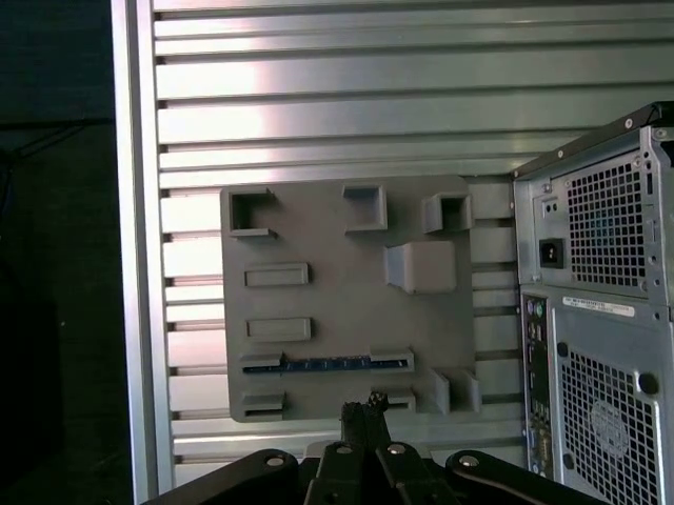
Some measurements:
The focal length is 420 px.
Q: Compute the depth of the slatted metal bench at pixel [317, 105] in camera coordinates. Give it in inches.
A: 14.7 in
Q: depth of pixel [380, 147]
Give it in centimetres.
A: 37.3 cm
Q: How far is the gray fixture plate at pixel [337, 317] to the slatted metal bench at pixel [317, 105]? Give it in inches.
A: 7.4 in
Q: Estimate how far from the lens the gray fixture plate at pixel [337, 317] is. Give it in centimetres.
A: 36.5 cm
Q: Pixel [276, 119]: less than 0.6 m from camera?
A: yes
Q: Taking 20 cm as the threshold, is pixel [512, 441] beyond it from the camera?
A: yes
